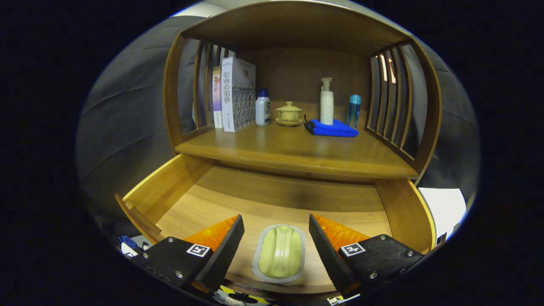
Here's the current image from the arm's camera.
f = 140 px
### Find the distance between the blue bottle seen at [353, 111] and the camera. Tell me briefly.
The blue bottle seen at [353, 111] sits about 36.0 cm away.

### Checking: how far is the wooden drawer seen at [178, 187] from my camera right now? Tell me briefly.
Roughly 25.6 cm.

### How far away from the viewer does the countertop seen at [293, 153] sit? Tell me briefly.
The countertop seen at [293, 153] sits about 24.0 cm away.

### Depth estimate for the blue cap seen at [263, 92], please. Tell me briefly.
36.4 cm from the camera.

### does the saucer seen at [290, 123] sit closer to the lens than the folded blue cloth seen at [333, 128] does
no

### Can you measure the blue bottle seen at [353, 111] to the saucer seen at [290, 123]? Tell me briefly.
That's roughly 20.9 cm.

